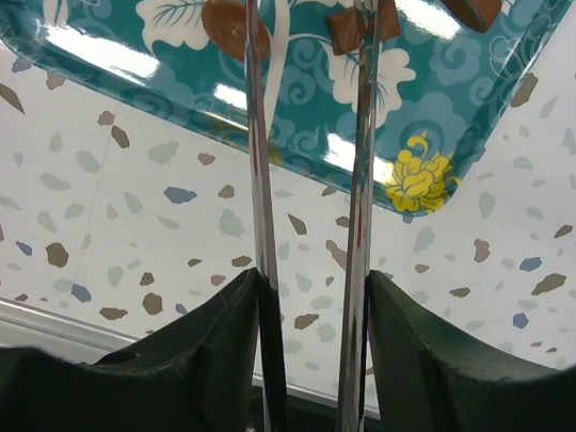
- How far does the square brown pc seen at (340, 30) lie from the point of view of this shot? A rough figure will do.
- around 22 centimetres
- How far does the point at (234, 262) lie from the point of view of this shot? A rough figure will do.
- around 29 centimetres
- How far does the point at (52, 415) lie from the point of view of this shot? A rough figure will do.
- around 4 centimetres
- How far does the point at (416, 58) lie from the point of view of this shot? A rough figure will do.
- around 23 centimetres
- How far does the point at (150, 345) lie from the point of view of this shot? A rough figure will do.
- around 8 centimetres
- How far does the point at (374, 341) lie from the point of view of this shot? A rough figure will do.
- around 12 centimetres
